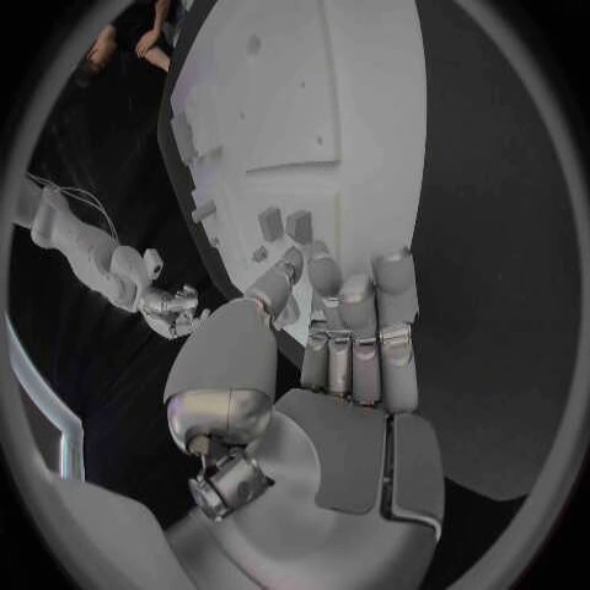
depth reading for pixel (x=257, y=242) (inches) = 8.4
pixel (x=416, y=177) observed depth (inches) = 2.7
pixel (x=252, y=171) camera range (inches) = 5.9
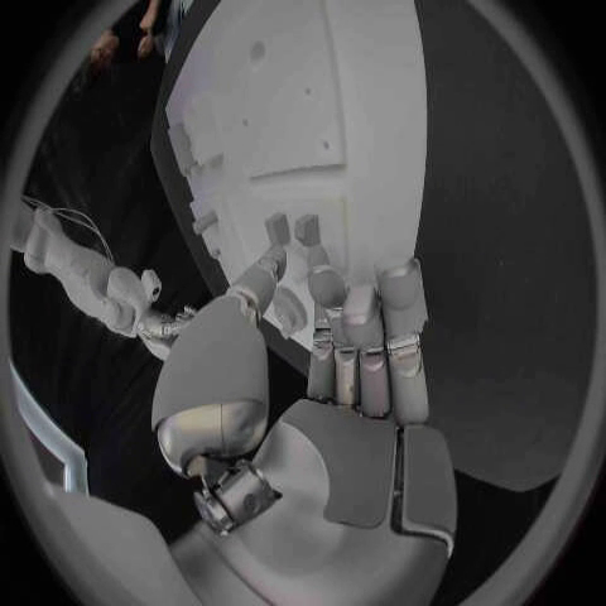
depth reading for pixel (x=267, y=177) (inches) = 5.7
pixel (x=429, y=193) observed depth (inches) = 3.0
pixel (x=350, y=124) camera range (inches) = 3.2
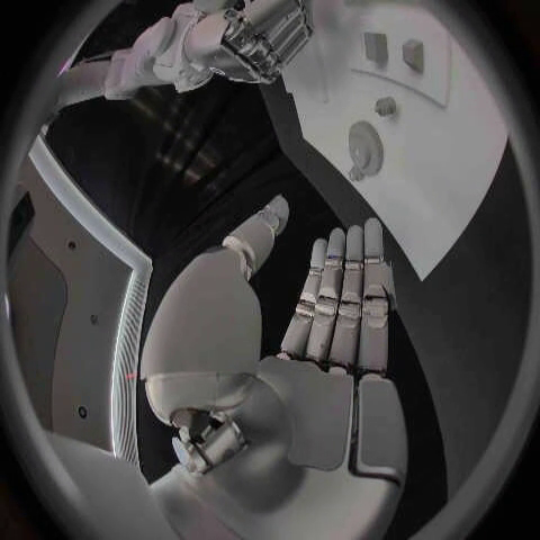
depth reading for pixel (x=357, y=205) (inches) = 11.1
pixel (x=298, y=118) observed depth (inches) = 13.2
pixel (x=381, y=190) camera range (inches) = 6.9
